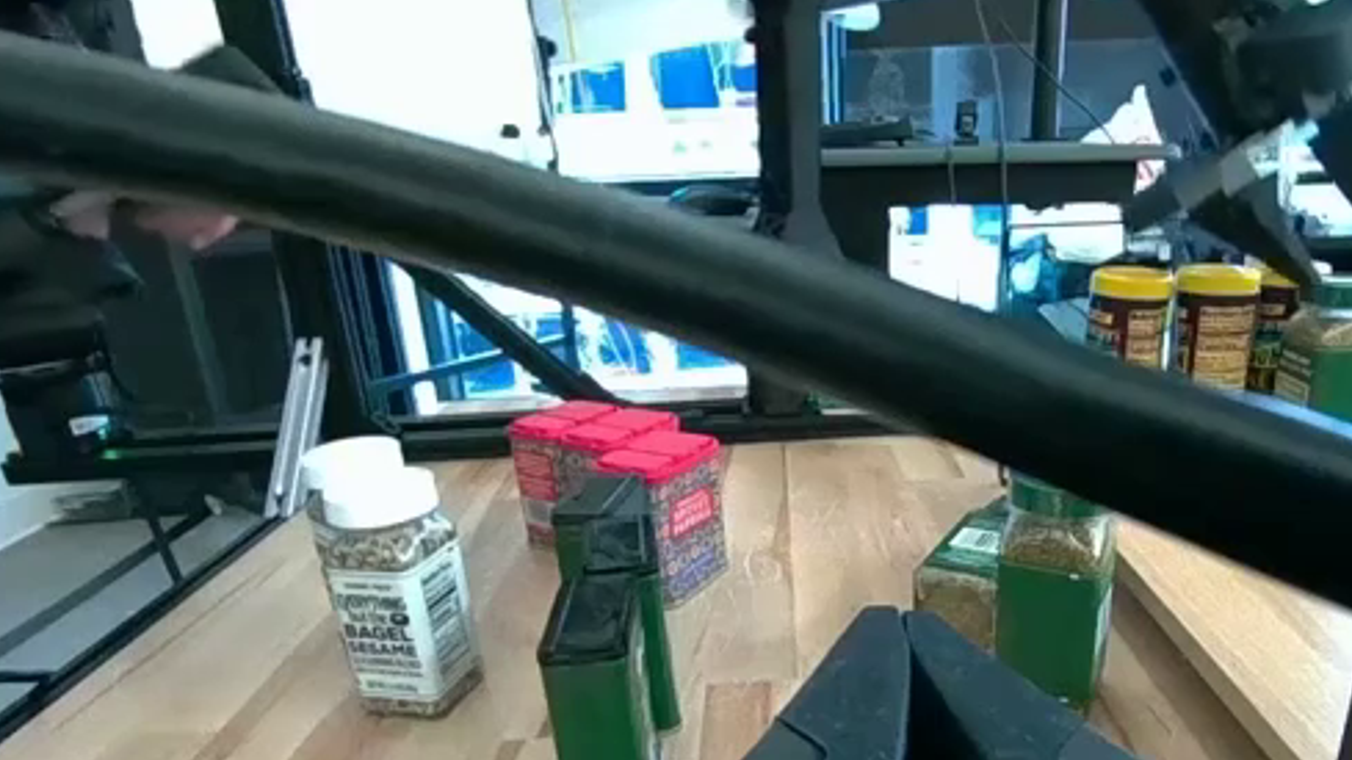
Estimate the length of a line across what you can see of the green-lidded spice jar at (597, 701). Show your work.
True size ~ 2.5 cm
Endpoints: (547, 708), (646, 696)
Size in pixels = sqrt((646 - 547)**2 + (708 - 696)**2) = 100 px
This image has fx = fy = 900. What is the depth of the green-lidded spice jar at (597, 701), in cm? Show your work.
Depth = focal length * true size / size in pixels = 900 * 2.5 / 100 = 22.5 cm
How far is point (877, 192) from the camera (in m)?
0.793
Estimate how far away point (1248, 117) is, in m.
0.456
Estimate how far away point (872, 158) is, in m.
0.775
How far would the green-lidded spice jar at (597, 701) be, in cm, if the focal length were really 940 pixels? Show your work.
Depth = focal length * true size / size in pixels = 940 * 2.5 / 100 = 23.5 cm
